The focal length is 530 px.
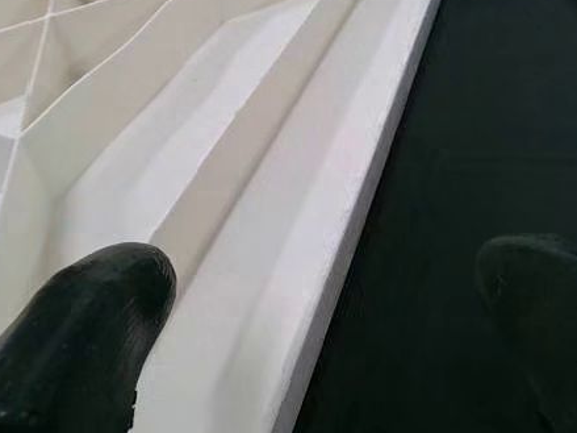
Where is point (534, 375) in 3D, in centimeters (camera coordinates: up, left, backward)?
(-2.5, -3.9, -8.6)

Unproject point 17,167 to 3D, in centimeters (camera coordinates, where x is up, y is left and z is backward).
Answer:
(1.6, 8.8, -17.1)

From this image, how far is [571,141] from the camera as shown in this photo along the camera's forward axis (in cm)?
22.4

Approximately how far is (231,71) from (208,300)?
134 millimetres

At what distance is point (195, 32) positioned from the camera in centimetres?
26.6

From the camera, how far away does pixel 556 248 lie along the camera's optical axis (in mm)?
81

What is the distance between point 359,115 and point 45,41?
0.14 m

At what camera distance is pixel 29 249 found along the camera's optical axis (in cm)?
16.5

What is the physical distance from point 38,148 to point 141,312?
5.11 inches

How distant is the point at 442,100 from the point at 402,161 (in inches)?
1.98

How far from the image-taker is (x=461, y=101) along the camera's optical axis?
0.808 ft

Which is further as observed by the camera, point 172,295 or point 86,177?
point 86,177

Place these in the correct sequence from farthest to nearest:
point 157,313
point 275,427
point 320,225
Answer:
point 320,225, point 275,427, point 157,313

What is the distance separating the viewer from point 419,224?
0.19 m

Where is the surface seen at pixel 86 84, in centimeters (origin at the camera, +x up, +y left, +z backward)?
(5.1, 7.9, -20.4)

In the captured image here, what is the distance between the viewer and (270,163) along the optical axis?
207mm

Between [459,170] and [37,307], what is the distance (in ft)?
0.58

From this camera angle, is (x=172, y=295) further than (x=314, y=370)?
No

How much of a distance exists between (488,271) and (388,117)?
0.13 metres

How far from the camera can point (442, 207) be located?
0.20 meters

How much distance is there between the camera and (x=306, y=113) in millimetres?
228

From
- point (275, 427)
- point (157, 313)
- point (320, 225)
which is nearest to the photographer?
point (157, 313)

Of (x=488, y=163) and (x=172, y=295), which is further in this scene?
(x=488, y=163)
